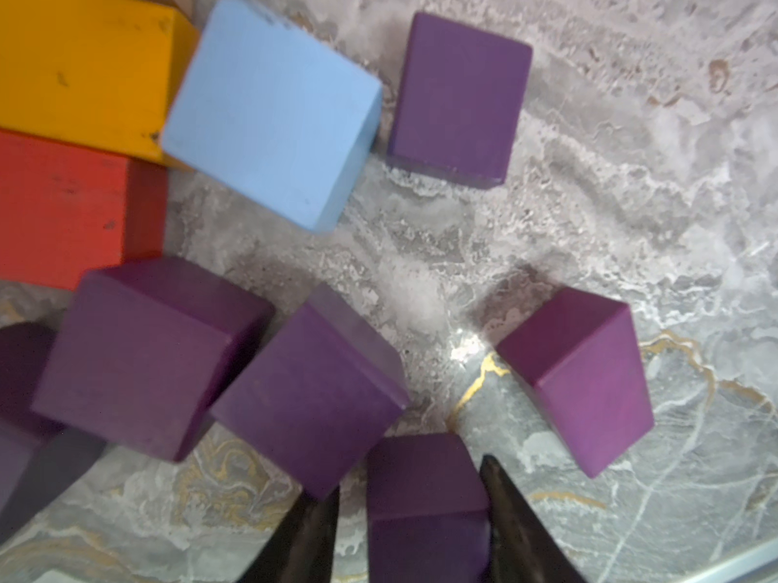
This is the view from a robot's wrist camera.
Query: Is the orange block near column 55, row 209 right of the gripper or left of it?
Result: left
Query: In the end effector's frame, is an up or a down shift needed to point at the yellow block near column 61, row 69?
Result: up
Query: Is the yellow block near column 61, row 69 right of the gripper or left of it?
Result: left
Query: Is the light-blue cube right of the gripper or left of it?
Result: left
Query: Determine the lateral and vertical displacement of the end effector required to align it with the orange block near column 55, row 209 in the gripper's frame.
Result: left 3.0 inches; up 2.8 inches
